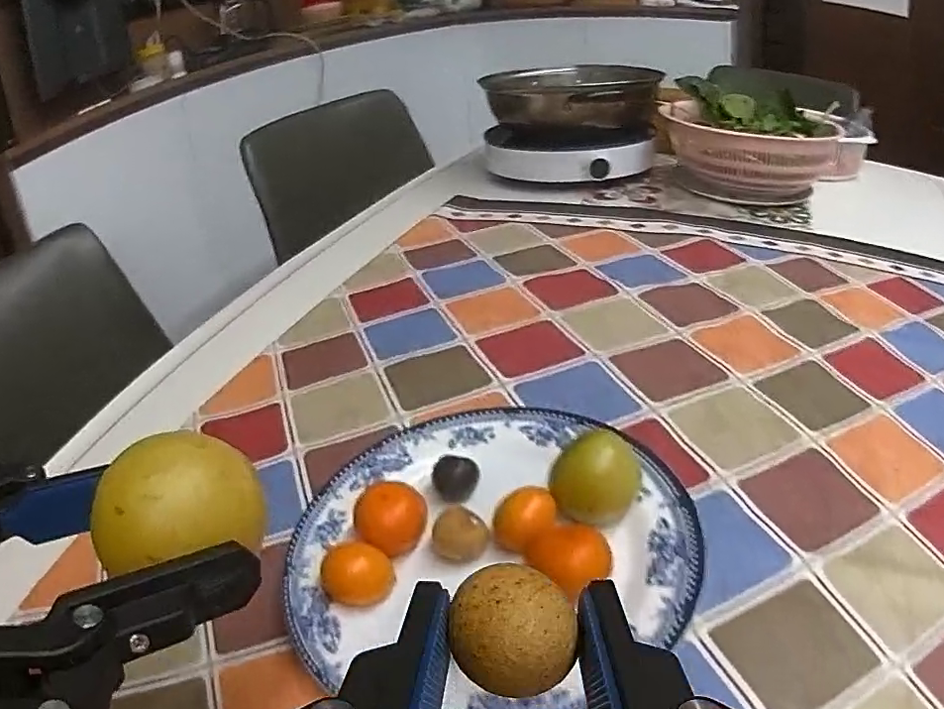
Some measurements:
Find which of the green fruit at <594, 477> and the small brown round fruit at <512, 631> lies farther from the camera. green fruit
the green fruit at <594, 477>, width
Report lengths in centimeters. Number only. 5
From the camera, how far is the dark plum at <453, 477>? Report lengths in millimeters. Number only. 340
